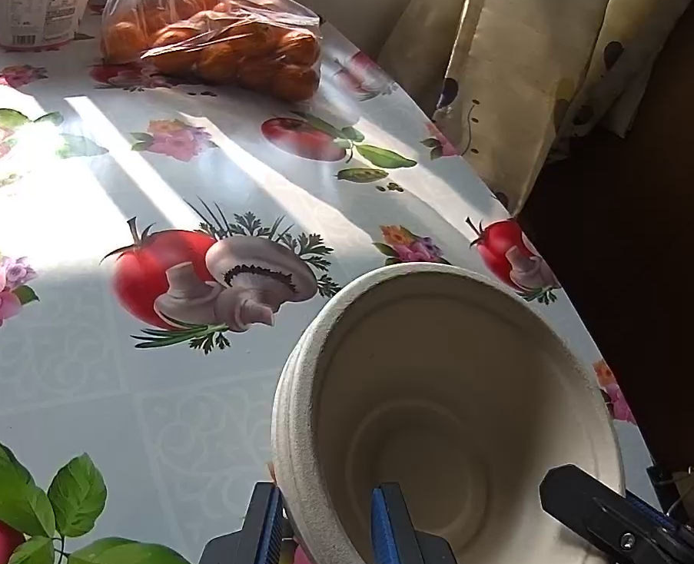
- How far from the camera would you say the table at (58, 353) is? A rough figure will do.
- 16 cm
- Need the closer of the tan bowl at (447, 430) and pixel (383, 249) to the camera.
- the tan bowl at (447, 430)
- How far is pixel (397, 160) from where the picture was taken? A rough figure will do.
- 39 cm
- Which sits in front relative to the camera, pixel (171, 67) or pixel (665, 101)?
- pixel (171, 67)
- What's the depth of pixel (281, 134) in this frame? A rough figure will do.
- 35 cm
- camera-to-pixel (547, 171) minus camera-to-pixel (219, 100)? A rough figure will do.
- 61 cm
